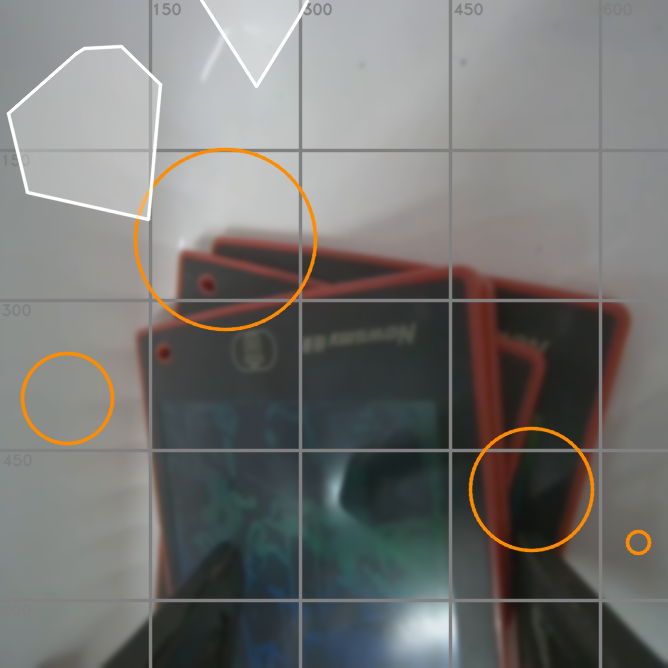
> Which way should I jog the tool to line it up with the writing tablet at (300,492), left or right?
left
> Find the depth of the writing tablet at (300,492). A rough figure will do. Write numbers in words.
four inches
